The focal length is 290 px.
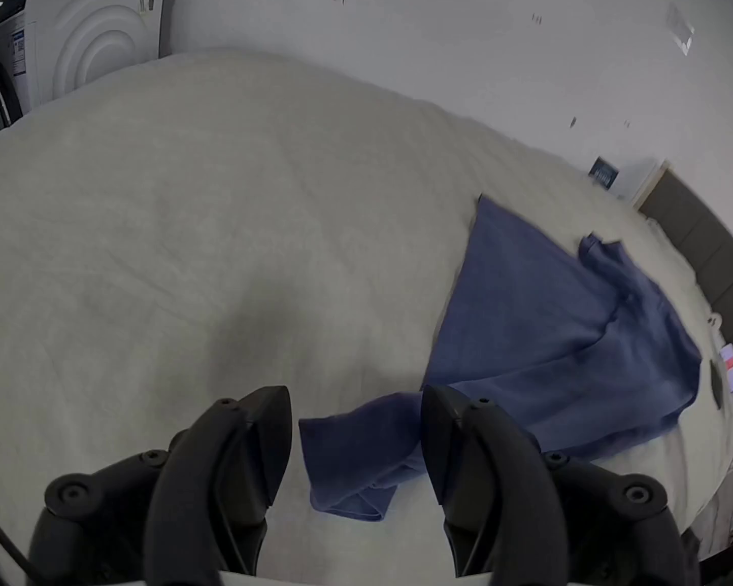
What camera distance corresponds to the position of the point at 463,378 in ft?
0.67

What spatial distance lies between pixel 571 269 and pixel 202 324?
43.4 centimetres

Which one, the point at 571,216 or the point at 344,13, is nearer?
the point at 571,216

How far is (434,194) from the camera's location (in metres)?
0.33

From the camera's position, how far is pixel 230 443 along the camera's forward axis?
2.67 inches

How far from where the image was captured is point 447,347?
0.20 meters

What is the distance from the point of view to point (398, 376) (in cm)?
17.8

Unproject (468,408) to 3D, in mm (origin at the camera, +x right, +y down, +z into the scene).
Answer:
(34, 40, 90)

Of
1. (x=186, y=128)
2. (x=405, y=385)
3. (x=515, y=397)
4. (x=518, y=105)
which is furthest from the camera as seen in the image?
(x=518, y=105)

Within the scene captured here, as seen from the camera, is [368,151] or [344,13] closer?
[368,151]

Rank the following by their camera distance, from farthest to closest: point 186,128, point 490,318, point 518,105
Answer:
point 518,105 > point 186,128 > point 490,318

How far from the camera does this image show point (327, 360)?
0.559 feet

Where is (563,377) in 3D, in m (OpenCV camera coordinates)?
(0.188, 0.085, 0.229)

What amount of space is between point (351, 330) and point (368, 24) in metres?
0.98

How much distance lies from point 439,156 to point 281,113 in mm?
260

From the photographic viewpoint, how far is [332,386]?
162 millimetres

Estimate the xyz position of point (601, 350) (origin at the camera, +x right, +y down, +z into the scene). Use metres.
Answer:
(0.268, 0.073, 0.256)

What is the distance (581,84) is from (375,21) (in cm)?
80.4

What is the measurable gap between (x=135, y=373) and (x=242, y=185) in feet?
0.61

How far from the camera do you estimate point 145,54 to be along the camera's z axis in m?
0.51

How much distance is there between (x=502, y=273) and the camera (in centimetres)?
27.6

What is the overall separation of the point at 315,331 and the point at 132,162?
0.874 feet

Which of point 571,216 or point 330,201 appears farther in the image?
point 571,216
